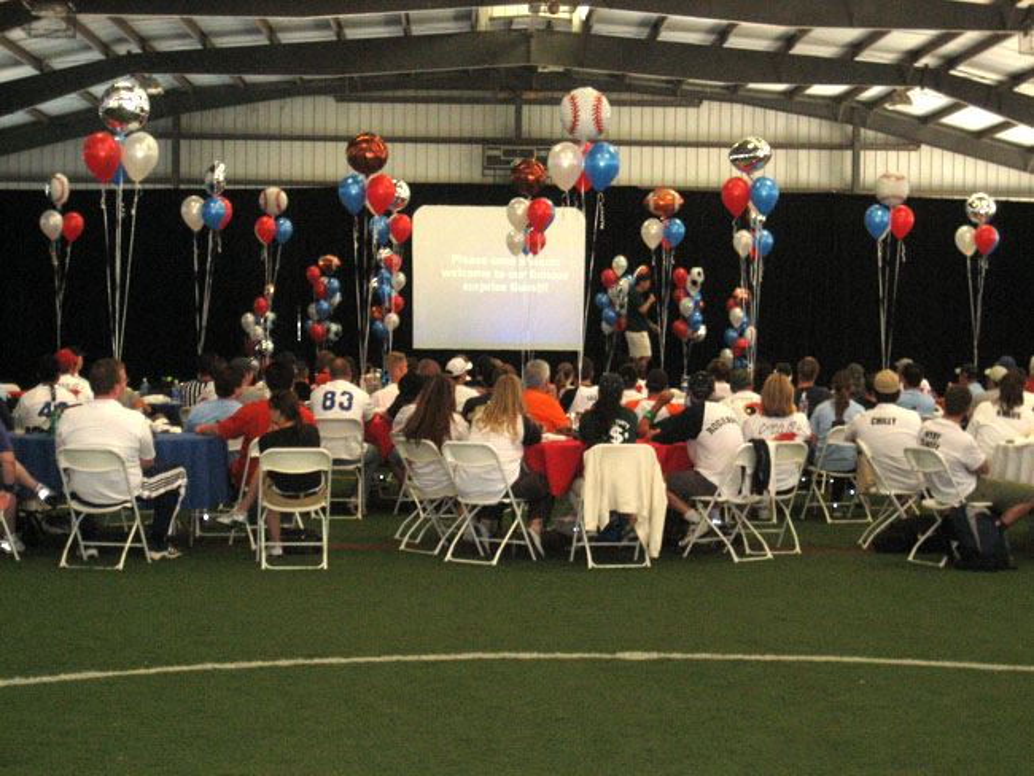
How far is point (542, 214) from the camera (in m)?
18.516
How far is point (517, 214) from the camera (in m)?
19.391
